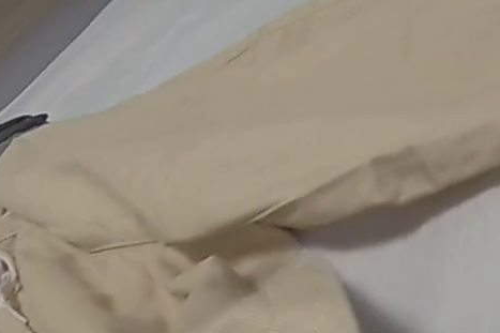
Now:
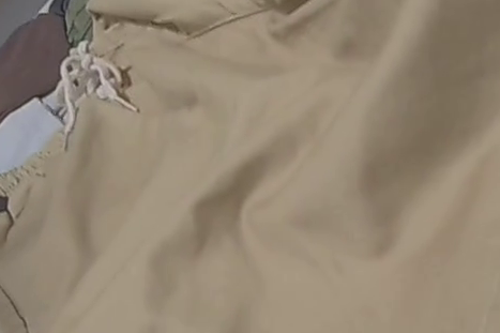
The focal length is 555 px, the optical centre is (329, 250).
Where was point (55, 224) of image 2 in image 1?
out of view
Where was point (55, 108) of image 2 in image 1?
out of view
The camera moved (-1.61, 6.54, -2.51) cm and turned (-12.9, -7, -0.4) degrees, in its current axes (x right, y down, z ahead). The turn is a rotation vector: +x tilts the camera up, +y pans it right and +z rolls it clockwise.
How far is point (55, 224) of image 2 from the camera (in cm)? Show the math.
Same point in image 1: out of view, so can't triangulate
Estimated depth ≈ 31.3 cm
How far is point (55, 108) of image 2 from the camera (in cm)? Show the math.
Same point in image 1: out of view, so can't triangulate
Estimated depth ≈ 48.6 cm
